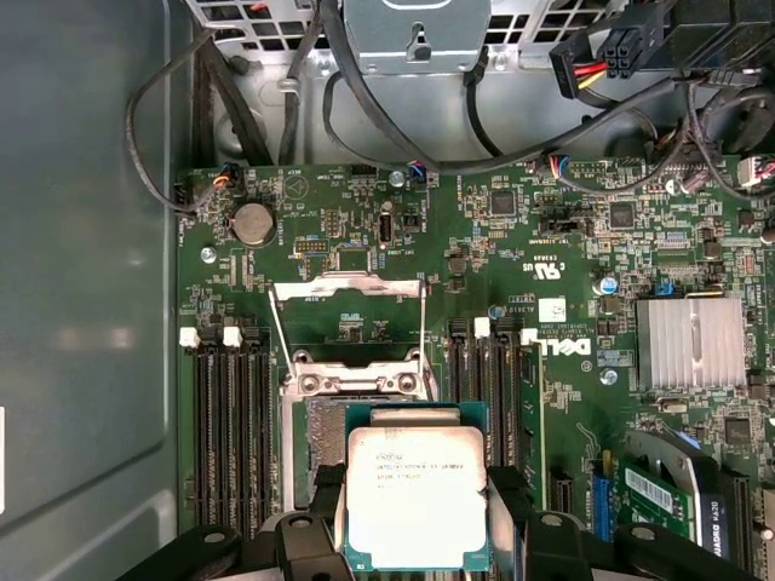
Prompt: If I'm looking through this camera, how far away is the cpu cover near [348, 283] (cm)? Round it.
Response: 23 centimetres

Prompt: Is the silver heatsink near [690, 345]'s width bigger than 2.4 centimetres? Yes or no?
Response: yes

